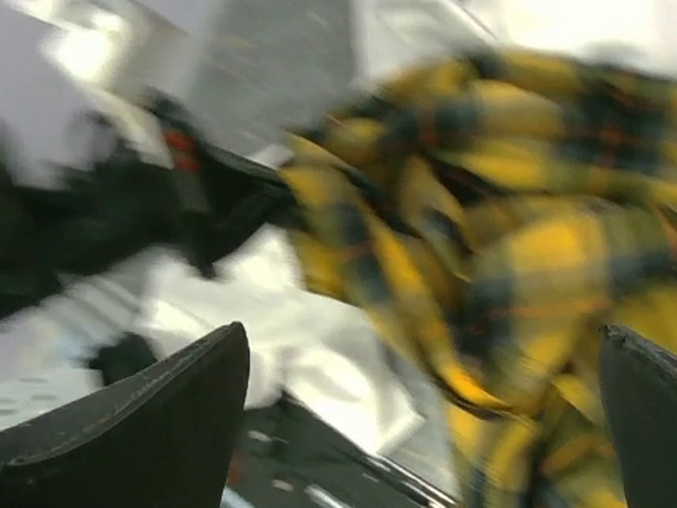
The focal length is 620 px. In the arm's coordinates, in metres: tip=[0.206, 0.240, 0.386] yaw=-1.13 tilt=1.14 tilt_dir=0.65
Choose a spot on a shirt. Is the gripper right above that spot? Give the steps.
Shirt: at (586, 260)
Going straight down, the gripper lands at: (616, 388)
Offset right in the picture ~ 0.009 m, after correcting for the viewing angle (in raw pixels, the point is left of the landing spot)
Offset up in the picture ~ 0.066 m
Picture right, in the arm's axes = (cos(yaw), sin(yaw)) = (cos(-1.13), sin(-1.13)) = (0.427, -0.904)
Picture up, in the arm's axes = (-sin(yaw), cos(yaw)) = (0.904, 0.427)
Move = offset right * picture right + offset up * picture up = 0.009 * (0.427, -0.904) + 0.066 * (0.904, 0.427) = (0.064, 0.020) m
Target = tip + move = (0.206, 0.240) + (0.064, 0.020) = (0.270, 0.260) m
Length of the move = sqrt(0.064**2 + 0.020**2) = 0.067 m
Lined up (within 0.02 m)? 0.067 >= 0.02, so no
